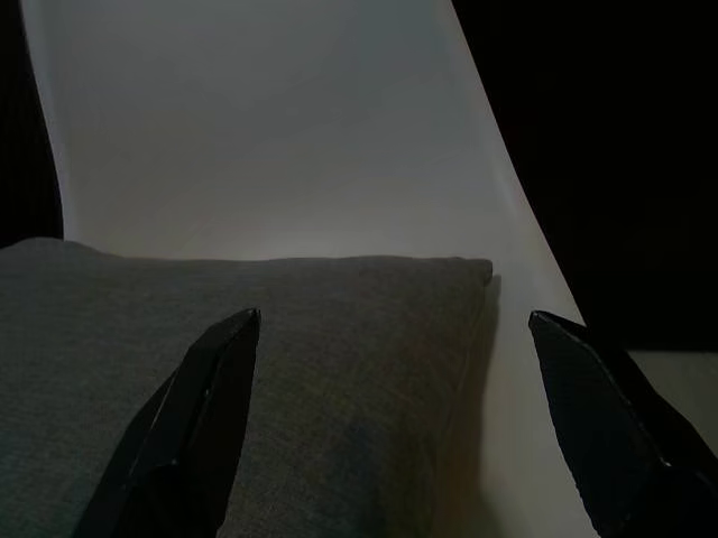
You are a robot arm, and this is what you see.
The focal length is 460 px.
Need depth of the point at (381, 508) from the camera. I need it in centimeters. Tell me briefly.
Relative to the camera, the point at (381, 508) sits at a depth of 17 centimeters.

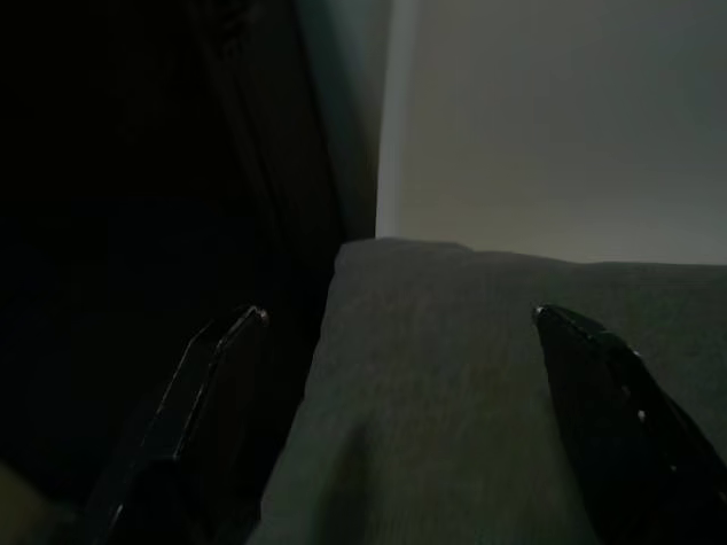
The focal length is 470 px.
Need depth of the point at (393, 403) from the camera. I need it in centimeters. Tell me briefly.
Relative to the camera, the point at (393, 403) sits at a depth of 18 centimeters.

